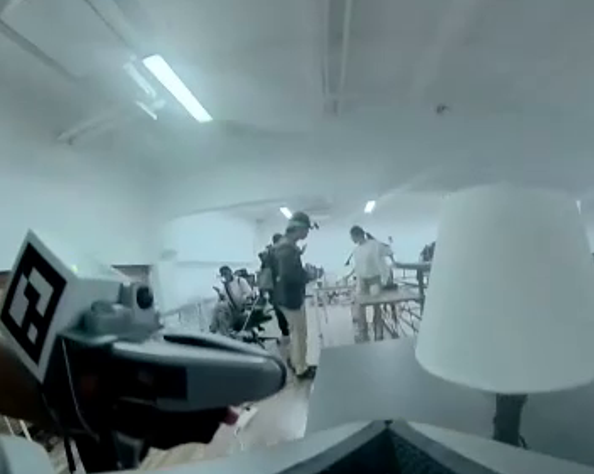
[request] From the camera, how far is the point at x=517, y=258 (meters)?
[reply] roughly 0.15 m
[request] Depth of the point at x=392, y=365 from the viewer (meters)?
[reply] roughly 0.65 m
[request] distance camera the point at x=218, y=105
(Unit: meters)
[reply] roughly 3.67 m
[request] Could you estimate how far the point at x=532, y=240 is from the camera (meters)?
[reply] roughly 0.14 m
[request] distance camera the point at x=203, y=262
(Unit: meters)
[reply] roughly 5.52 m
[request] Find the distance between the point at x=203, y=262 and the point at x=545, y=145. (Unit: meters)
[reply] roughly 6.78 m
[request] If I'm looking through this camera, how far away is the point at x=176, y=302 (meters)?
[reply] roughly 4.41 m
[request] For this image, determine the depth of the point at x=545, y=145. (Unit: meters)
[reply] roughly 2.99 m
